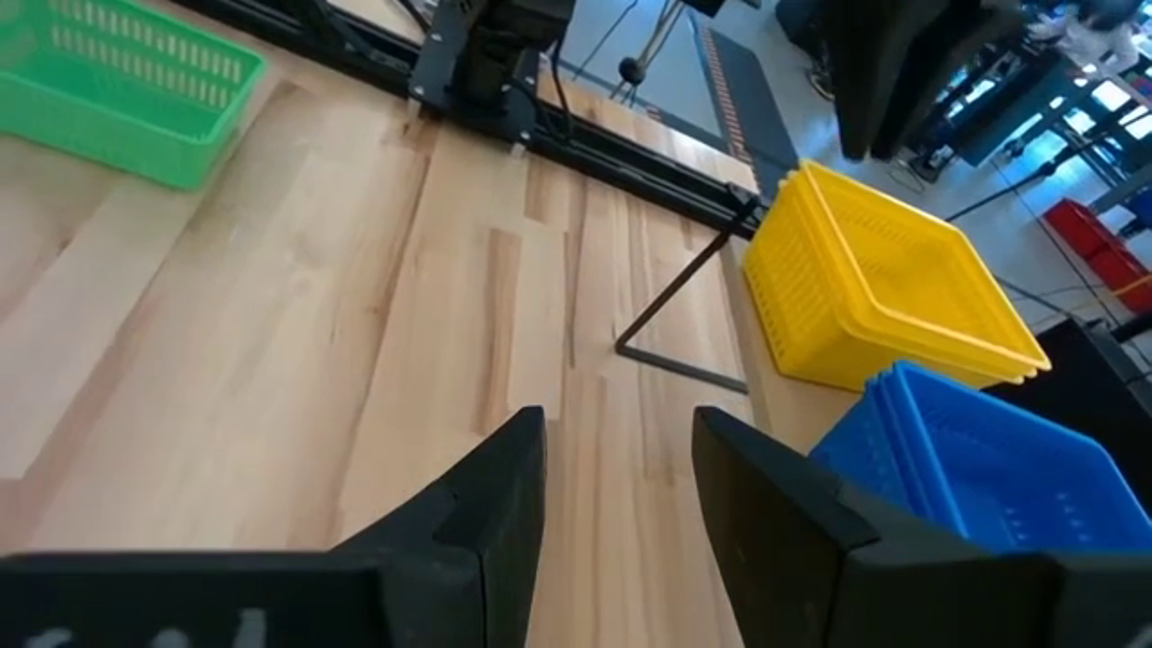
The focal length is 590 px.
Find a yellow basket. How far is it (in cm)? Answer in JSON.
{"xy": [818, 270], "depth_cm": 30.5}
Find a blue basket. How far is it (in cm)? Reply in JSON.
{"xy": [962, 458], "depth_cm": 29.9}
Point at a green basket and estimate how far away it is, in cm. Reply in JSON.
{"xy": [126, 87], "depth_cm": 41.8}
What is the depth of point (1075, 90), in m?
4.047
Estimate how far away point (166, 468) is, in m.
0.295
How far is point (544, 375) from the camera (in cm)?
44.5
